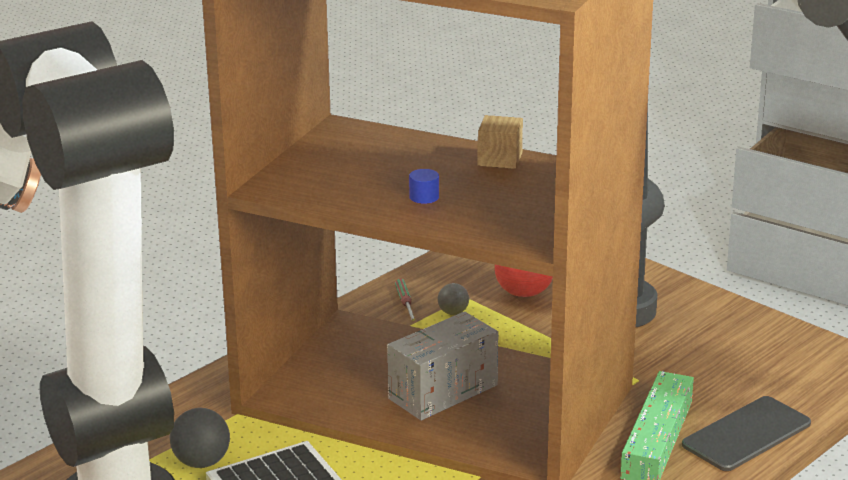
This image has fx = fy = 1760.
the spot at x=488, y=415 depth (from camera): 2.1 m
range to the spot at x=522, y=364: 2.2 m
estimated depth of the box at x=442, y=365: 2.1 m
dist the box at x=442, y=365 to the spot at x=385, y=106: 2.8 m
